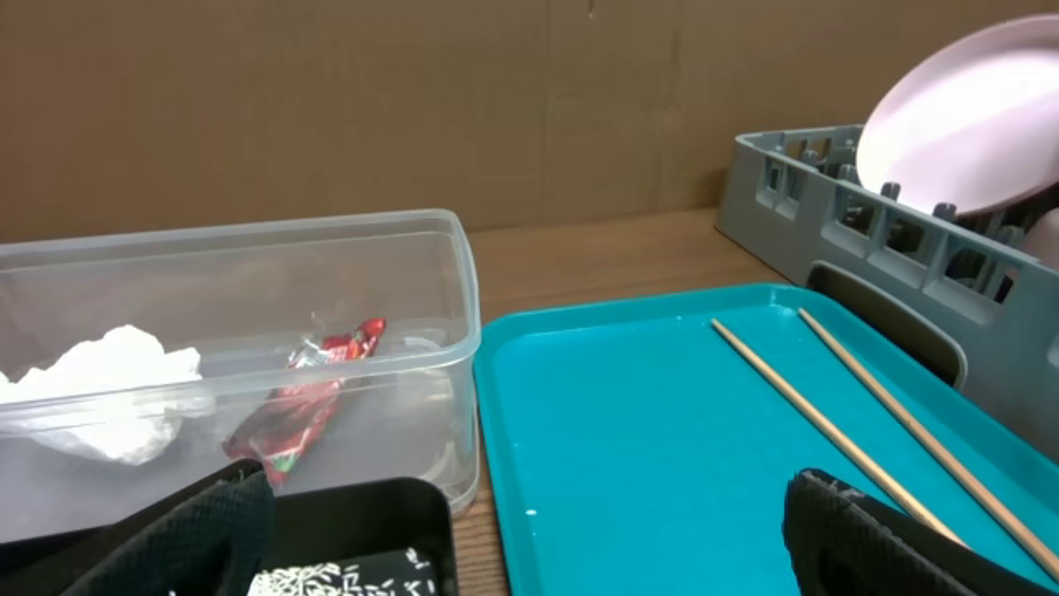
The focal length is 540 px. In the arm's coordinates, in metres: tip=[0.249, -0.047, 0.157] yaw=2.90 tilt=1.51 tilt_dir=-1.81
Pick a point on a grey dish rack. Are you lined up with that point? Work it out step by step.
Grey dish rack: pixel (932, 273)
Spot straight below the gripper: below the image
Offset right in the image ~ 0.284 m
Offset up in the image ~ 0.274 m
Image right, in the arm's axes = (cos(yaw), sin(yaw)) = (cos(2.90), sin(2.90)) = (-0.971, 0.239)
Image up, in the arm's axes = (-sin(yaw), cos(yaw)) = (-0.239, -0.971)
Move = offset right * image right + offset up * image up = 0.284 * (-0.971, 0.239) + 0.274 * (-0.239, -0.971) = (-0.341, -0.198) m
New position = tip + move = (0.249, -0.047) + (-0.341, -0.198) = (-0.092, -0.245) m
Distance to move = sqrt((-0.341)**2 + (-0.198)**2) = 0.394 m
Lined up (within 0.02 m)? 0.394 >= 0.02, so no
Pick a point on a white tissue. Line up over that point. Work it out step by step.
White tissue: pixel (116, 429)
Spot straight below the gripper: below the image
Offset right in the image ~ -0.177 m
Offset up in the image ~ 0.101 m
Image right, in the arm's axes = (cos(yaw), sin(yaw)) = (cos(2.90), sin(2.90)) = (-0.971, 0.239)
Image up, in the arm's axes = (-sin(yaw), cos(yaw)) = (-0.239, -0.971)
Move = offset right * image right + offset up * image up = -0.177 * (-0.971, 0.239) + 0.101 * (-0.239, -0.971) = (0.148, -0.140) m
New position = tip + move = (0.249, -0.047) + (0.148, -0.140) = (0.397, -0.187) m
Distance to move = sqrt(0.148**2 + (-0.140)**2) = 0.204 m
Lined up before the move (within 0.02 m)? 0.204 >= 0.02, so no
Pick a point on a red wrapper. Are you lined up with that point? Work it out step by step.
Red wrapper: pixel (277, 432)
Spot straight below the gripper: below the image
Offset right in the image ~ -0.114 m
Offset up in the image ~ 0.111 m
Image right, in the arm's axes = (cos(yaw), sin(yaw)) = (cos(2.90), sin(2.90)) = (-0.971, 0.239)
Image up, in the arm's axes = (-sin(yaw), cos(yaw)) = (-0.239, -0.971)
Move = offset right * image right + offset up * image up = -0.114 * (-0.971, 0.239) + 0.111 * (-0.239, -0.971) = (0.084, -0.135) m
New position = tip + move = (0.249, -0.047) + (0.084, -0.135) = (0.333, -0.182) m
Distance to move = sqrt(0.084**2 + (-0.135)**2) = 0.159 m
Lined up (within 0.02 m)? 0.159 >= 0.02, so no
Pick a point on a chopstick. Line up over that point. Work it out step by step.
Chopstick: pixel (987, 499)
Spot straight below the gripper: below the image
Offset right in the image ~ 0.243 m
Offset up in the image ~ 0.131 m
Image right, in the arm's axes = (cos(yaw), sin(yaw)) = (cos(2.90), sin(2.90)) = (-0.971, 0.239)
Image up, in the arm's axes = (-sin(yaw), cos(yaw)) = (-0.239, -0.971)
Move = offset right * image right + offset up * image up = 0.243 * (-0.971, 0.239) + 0.131 * (-0.239, -0.971) = (-0.267, -0.069) m
New position = tip + move = (0.249, -0.047) + (-0.267, -0.069) = (-0.018, -0.116) m
Distance to move = sqrt((-0.267)**2 + (-0.069)**2) = 0.276 m
Lined up before the move (within 0.02 m)? 0.276 >= 0.02, so no
